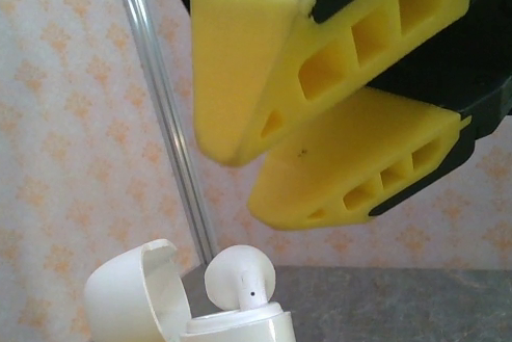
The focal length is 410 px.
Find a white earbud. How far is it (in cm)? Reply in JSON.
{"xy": [240, 278], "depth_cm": 8.2}
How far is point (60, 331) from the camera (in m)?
0.707
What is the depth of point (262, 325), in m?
0.067
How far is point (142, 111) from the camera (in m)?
0.888
